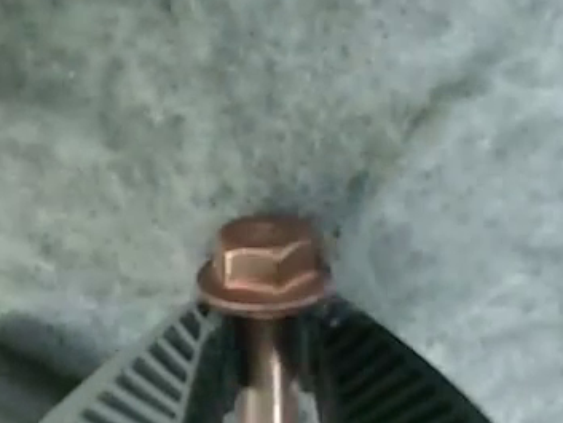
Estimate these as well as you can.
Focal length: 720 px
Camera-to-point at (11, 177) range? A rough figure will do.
121 mm
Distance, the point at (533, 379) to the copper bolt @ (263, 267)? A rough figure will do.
51 mm
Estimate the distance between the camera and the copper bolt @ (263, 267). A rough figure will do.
106 mm
